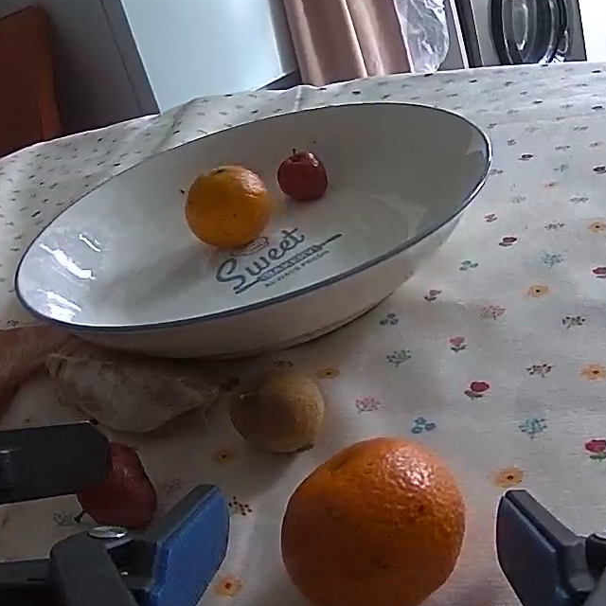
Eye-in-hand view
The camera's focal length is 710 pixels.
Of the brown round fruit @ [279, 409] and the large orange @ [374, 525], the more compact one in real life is the brown round fruit.
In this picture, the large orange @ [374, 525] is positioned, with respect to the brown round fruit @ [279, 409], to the right.
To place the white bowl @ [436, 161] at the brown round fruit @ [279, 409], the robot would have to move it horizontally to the left in the image.
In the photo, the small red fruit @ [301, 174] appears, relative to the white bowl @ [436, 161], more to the left.
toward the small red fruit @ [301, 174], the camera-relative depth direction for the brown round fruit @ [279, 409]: farther
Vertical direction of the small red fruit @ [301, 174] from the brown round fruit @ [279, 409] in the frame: up
